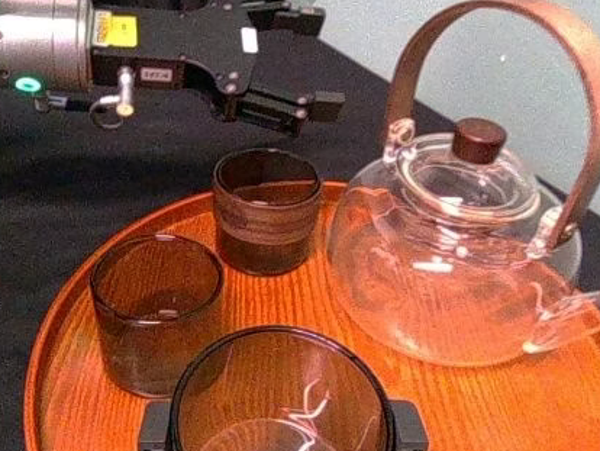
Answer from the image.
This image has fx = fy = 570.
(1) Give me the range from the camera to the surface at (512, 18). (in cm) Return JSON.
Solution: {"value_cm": 53.1}
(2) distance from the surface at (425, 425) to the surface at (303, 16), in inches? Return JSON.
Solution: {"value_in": 10.6}
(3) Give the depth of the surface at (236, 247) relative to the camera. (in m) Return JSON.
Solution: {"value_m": 0.367}
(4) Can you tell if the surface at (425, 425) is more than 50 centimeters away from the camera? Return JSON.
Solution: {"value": false}
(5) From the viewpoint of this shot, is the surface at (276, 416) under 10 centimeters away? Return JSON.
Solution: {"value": false}
